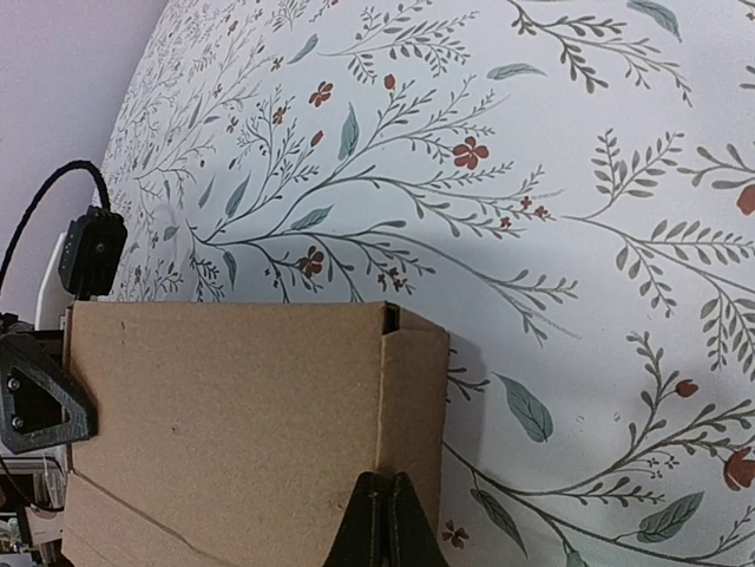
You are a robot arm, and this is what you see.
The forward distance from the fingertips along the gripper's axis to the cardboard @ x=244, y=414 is 23 millimetres.
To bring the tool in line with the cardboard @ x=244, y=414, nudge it left.
